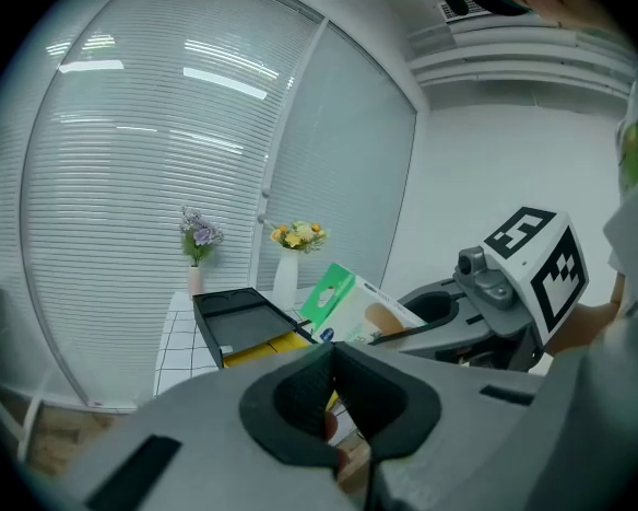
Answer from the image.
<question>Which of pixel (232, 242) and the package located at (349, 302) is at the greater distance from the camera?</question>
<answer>Pixel (232, 242) is more distant.</answer>
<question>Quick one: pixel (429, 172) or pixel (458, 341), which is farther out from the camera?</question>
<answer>That would be pixel (429, 172).</answer>
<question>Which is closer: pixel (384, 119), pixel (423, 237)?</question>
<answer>Pixel (384, 119) is closer to the camera.</answer>
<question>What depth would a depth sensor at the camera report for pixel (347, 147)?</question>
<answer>Somewhere near 846 mm.</answer>
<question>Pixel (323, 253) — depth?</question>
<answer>935 mm.</answer>
